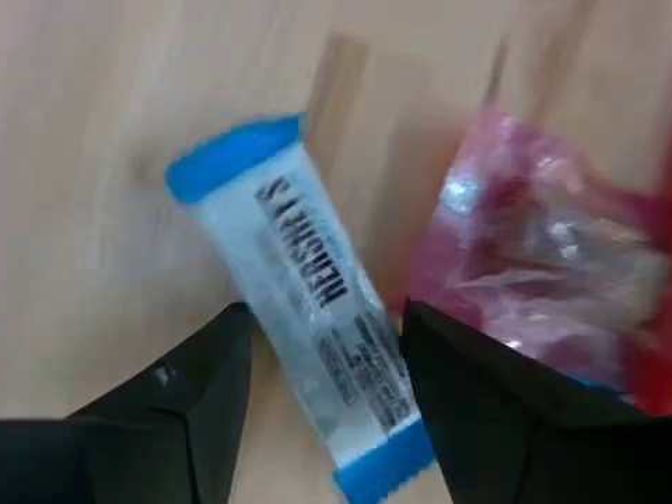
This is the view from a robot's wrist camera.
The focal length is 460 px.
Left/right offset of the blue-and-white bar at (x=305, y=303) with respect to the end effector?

left 0.9cm

